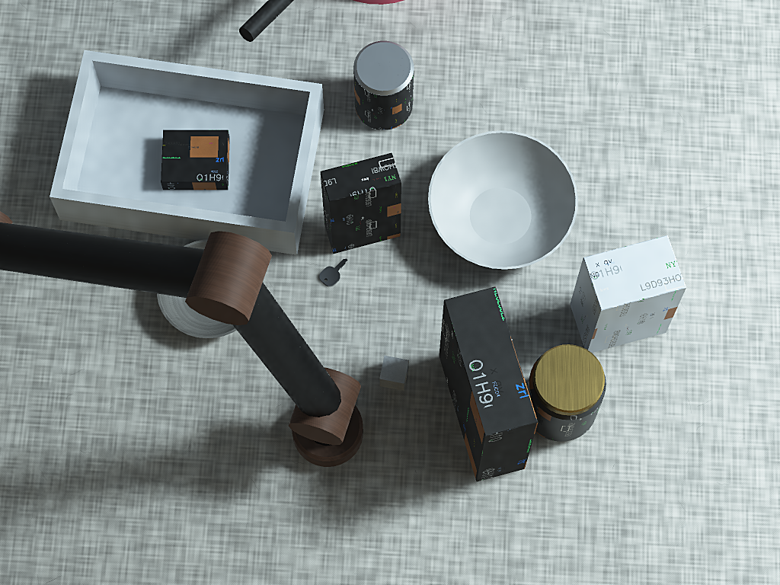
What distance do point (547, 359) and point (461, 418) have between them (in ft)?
0.431

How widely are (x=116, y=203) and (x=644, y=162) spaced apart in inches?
26.07

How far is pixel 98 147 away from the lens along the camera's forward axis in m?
2.344

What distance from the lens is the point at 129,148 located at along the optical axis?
234.4 centimetres

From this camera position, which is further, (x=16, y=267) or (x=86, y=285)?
(x=86, y=285)

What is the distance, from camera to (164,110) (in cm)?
236.1

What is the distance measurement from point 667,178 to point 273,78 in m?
0.509

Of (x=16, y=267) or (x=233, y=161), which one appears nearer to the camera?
(x=16, y=267)

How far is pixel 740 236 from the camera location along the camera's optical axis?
2.309m

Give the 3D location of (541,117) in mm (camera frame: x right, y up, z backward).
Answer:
(193, 222, -2363)

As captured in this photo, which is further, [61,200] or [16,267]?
[61,200]

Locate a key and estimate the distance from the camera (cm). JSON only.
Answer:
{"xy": [331, 274], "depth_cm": 228.7}

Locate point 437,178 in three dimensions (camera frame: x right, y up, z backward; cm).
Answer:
(5.8, 14.0, -228.0)

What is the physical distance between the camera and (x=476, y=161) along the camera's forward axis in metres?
2.313

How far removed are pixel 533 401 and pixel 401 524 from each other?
0.713ft

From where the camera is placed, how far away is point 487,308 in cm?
205.7

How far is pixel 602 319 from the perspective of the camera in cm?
213.7

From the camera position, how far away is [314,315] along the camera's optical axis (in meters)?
2.273

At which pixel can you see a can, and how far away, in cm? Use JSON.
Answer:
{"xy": [383, 84], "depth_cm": 225.6}
